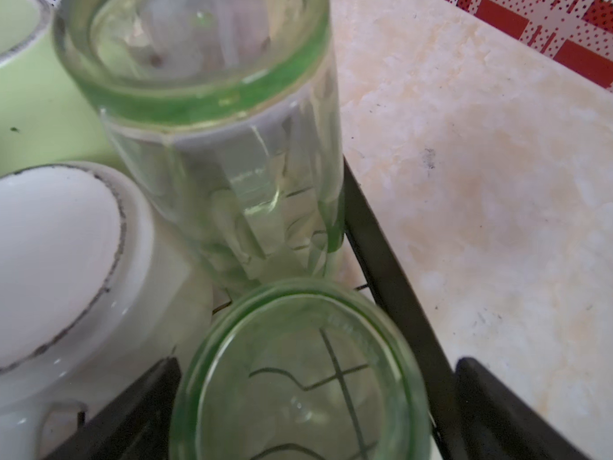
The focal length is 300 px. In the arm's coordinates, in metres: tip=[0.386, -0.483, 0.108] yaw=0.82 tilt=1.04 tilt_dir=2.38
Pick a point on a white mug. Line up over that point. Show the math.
White mug: pixel (48, 288)
Where the gripper would land: (313, 392)
Error right in the picture ≈ -0.086 m
Error up in the picture ≈ 0.022 m
Picture right, in the arm's axes = (cos(yaw), sin(yaw)) = (cos(0.82), sin(0.82)) = (0.682, 0.731)
Picture up, in the arm's axes = (-sin(yaw), cos(yaw)) = (-0.731, 0.682)
Move = error right · picture right + error up · picture up = -0.086 · (0.682, 0.731) + 0.022 · (-0.731, 0.682) = (-0.075, -0.048) m
Target = tip + move = (0.386, -0.483) + (-0.075, -0.048) = (0.311, -0.531) m
Distance to move = √((-0.075)² + (-0.048)²) = 0.089 m
Lined up already (within 0.02 m)? 0.089 ≥ 0.02, so no
